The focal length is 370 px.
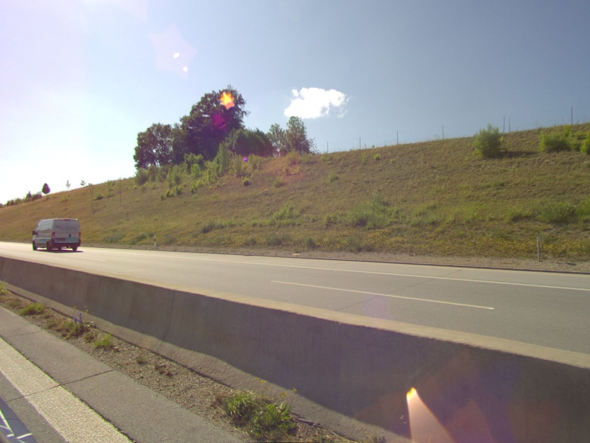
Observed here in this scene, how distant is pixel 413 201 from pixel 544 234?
874cm

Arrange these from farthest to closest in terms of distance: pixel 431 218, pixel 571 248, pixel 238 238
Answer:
pixel 238 238 > pixel 431 218 > pixel 571 248

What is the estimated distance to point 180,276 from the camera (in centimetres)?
1235

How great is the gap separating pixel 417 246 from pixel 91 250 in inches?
898

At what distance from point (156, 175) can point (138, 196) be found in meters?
10.4

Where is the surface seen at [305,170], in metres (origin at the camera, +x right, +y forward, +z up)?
(1.24, 43.56, 5.88)

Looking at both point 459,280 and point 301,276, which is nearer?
point 459,280

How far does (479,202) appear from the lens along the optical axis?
69.2 ft

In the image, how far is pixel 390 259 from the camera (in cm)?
1738

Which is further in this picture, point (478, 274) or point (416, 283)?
point (478, 274)

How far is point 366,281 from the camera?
10.7m

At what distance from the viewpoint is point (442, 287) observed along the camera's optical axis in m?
9.57

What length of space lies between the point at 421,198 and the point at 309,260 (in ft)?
32.5

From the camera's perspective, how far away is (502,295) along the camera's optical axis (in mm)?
8349

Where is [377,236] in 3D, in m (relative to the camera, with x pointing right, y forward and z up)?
(4.67, 21.20, -0.81)

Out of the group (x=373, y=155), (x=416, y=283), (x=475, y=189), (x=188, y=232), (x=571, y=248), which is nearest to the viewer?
(x=416, y=283)

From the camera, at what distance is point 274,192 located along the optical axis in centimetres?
3813

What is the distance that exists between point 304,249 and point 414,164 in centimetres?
1520

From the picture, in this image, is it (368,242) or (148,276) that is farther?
(368,242)

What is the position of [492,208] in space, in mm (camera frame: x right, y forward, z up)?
(10503, 19906, 690)

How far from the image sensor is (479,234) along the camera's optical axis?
59.0ft

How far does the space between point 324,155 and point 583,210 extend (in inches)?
1222

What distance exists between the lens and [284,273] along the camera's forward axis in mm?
12672
